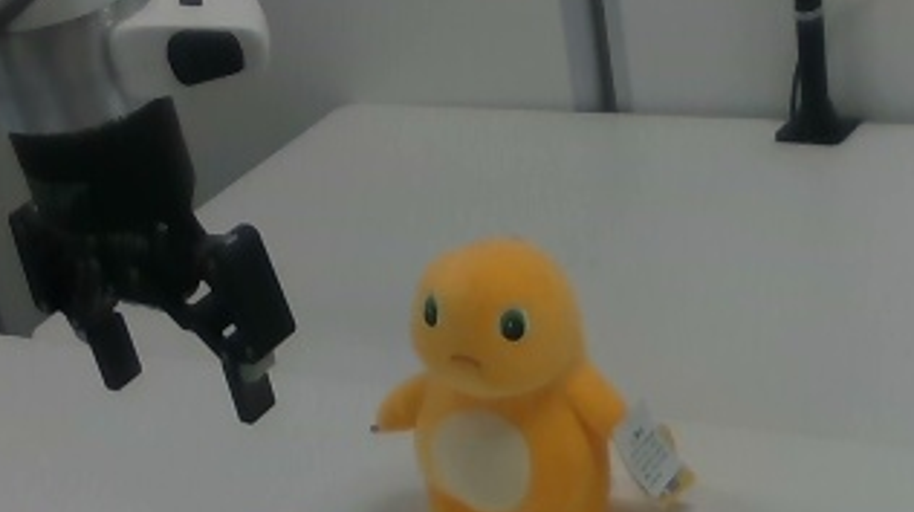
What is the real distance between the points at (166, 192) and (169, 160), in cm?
1.4
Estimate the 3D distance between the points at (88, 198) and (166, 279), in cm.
5.9
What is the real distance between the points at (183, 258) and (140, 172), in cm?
4.7
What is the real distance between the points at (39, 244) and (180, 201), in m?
0.100
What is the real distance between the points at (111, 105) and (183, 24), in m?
0.047
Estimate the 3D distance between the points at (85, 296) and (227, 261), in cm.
10.3
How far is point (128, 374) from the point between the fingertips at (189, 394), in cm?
4.3
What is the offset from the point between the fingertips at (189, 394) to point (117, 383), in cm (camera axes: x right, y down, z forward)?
-4.1, -0.7, 1.4
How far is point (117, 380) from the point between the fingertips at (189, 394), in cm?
4.4
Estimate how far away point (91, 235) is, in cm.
80.4
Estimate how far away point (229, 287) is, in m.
0.812
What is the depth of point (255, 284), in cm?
82.2
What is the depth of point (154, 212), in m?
0.806
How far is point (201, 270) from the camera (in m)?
0.843
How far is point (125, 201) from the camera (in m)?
0.796
